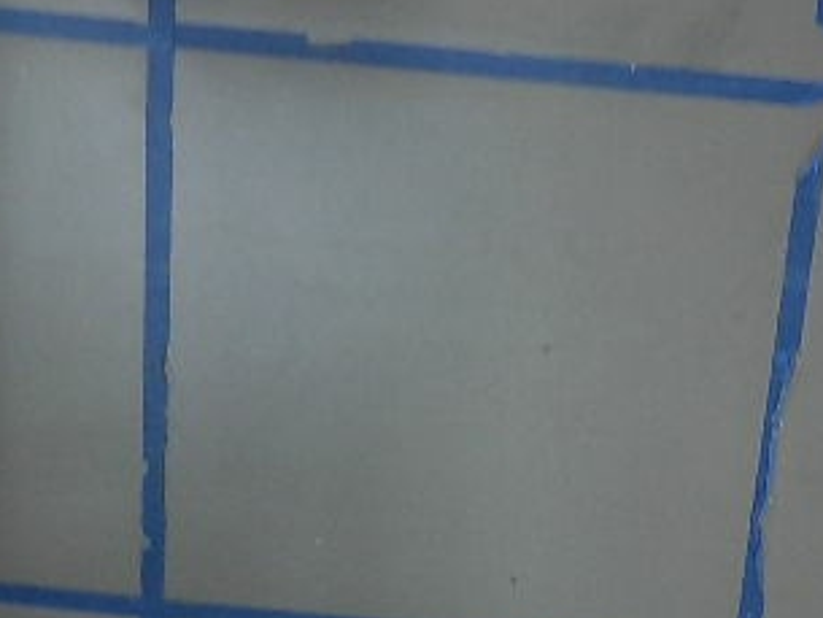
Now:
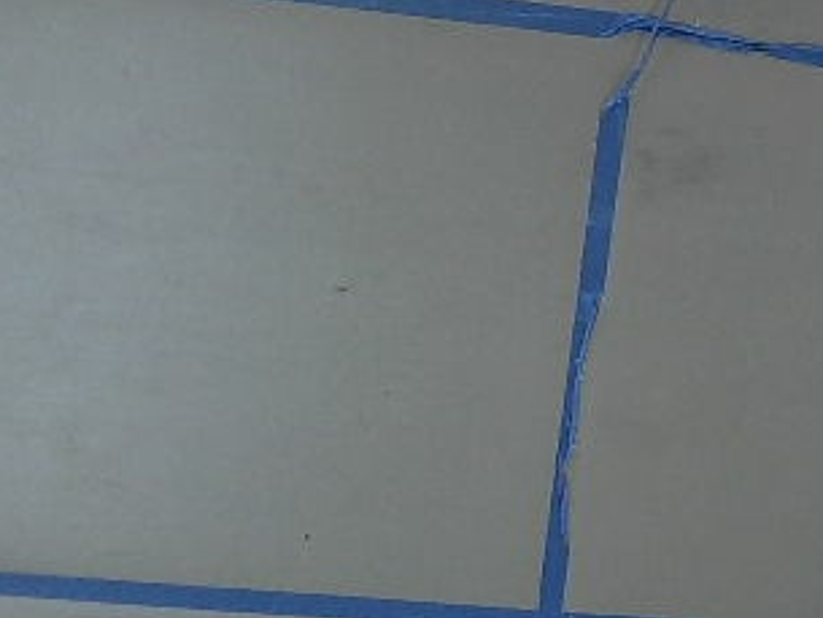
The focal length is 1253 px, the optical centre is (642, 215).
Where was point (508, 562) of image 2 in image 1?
[705, 608]
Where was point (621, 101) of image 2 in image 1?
[817, 167]
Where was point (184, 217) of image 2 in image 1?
[399, 282]
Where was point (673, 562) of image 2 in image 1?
out of view
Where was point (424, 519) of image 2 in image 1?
[624, 567]
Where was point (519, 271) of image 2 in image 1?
[716, 332]
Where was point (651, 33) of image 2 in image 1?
out of view
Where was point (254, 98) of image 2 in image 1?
[463, 170]
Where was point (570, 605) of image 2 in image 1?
out of view
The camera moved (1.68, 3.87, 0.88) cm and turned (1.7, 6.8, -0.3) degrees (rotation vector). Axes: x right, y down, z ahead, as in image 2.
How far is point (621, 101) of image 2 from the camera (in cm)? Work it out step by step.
Same point in image 1: (817, 167)
Lens distortion: small
Corrected for the turn = (817, 167) rotated by (-1.7, -6.8, 0.3) degrees = (667, 205)
Shift in y = 205 - 101 = 104 px
Pixels from centre = 205 - 215 = -10 px
Depth = (focal length × move down - pixels from centre × move ahead) / shift = (1253 × 3.87 - (-10) × 0.88) / 104 = (4849.11 - (-8.8)) / 104 = 4857.91 / 104 = 46.7 cm
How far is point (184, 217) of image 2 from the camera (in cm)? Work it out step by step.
Same point in image 1: (399, 282)
Lens distortion: small
Corrected for the turn = (399, 282) rotated by (-1.7, -6.8, 0.3) degrees = (239, 320)
Shift in y = 320 - 217 = 103 px
Pixels from centre = 320 - 215 = 105 px
Depth = (focal length × move down - pixels from centre × move ahead) / shift = (1253 × 3.87 - 105 × 0.88) / 103 = (4849.11 - 92.4) / 103 = 4756.71 / 103 = 46.2 cm
